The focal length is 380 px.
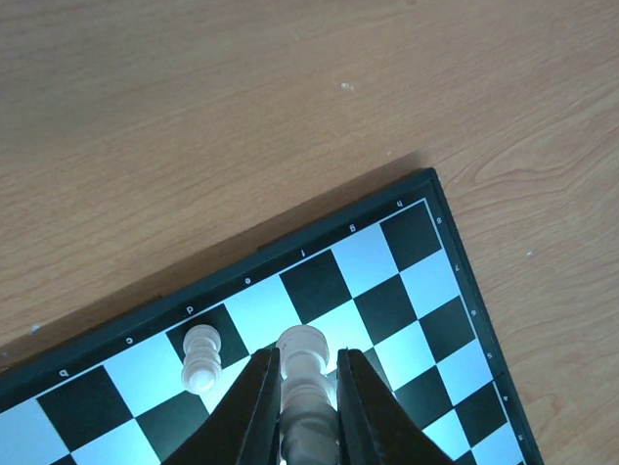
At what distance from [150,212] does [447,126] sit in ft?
0.607

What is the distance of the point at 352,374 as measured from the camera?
7.5 cm

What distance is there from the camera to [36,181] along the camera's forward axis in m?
0.183

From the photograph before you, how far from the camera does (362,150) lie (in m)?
0.228

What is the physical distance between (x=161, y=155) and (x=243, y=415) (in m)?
0.167

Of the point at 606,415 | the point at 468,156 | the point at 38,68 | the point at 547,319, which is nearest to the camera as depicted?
the point at 38,68

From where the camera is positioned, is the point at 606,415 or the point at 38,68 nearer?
the point at 38,68

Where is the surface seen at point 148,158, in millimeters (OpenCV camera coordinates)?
(-83, -38, 196)

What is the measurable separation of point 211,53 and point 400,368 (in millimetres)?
205

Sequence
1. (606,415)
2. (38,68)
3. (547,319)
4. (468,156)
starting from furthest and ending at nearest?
(606,415) → (547,319) → (468,156) → (38,68)

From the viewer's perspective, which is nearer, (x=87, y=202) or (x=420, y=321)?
(x=87, y=202)

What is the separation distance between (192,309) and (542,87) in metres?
0.267

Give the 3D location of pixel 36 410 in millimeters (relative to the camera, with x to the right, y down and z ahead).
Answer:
(-126, 82, 174)

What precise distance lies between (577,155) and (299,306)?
0.752ft

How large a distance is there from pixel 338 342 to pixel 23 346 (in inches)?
6.28

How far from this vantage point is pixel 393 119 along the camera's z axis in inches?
9.13

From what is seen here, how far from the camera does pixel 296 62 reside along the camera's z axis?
214 mm

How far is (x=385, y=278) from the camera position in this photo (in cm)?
21.8

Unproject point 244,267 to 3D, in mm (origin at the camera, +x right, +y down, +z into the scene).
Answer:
(-33, 18, 197)

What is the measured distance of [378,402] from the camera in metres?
0.065

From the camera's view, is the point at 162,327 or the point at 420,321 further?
the point at 420,321

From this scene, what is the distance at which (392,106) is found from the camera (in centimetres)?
23.1

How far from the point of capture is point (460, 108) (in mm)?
244
